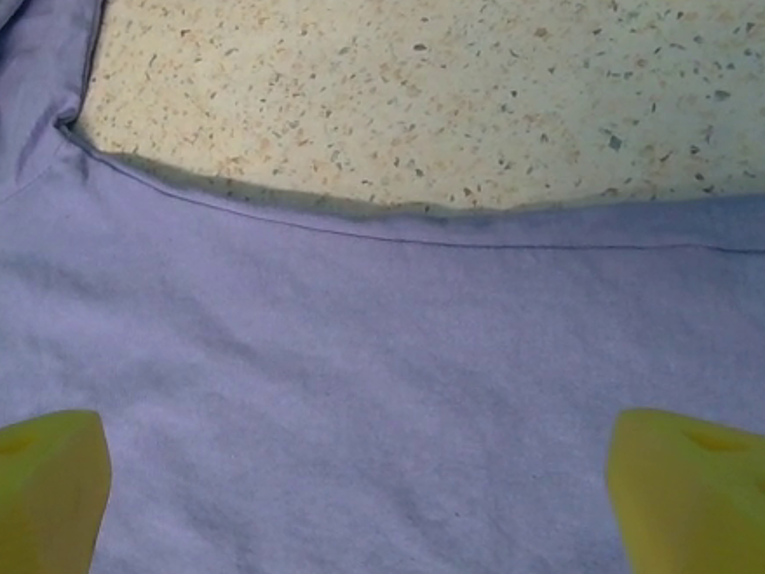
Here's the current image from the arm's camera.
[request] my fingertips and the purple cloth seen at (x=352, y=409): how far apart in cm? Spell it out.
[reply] eleven centimetres
